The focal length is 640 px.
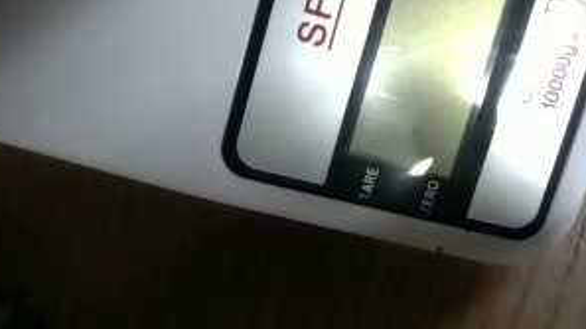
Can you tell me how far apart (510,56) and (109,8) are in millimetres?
63

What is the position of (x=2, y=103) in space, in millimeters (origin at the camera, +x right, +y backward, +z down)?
(-44, -101, -10)

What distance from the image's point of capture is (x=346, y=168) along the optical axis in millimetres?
103

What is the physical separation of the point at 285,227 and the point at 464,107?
0.146 ft

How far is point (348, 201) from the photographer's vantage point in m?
0.105

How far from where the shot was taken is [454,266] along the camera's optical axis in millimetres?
127

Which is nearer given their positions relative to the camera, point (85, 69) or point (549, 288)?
point (85, 69)

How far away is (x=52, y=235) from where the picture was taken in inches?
5.16

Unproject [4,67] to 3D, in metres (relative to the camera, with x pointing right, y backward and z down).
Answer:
(-0.043, -0.100, -0.015)

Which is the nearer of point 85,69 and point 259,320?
point 85,69

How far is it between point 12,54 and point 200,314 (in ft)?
0.203

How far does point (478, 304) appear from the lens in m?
0.129

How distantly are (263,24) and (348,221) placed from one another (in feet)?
0.113

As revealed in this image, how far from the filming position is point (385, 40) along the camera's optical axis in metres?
0.099

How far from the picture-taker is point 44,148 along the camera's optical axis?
0.103m

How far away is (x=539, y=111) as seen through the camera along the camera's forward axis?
0.103 meters

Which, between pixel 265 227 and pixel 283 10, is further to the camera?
pixel 265 227

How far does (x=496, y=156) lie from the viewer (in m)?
0.104

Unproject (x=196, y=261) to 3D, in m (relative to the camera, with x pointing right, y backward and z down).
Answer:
(-0.019, -0.130, 0.019)

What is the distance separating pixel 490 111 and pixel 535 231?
2.3 centimetres
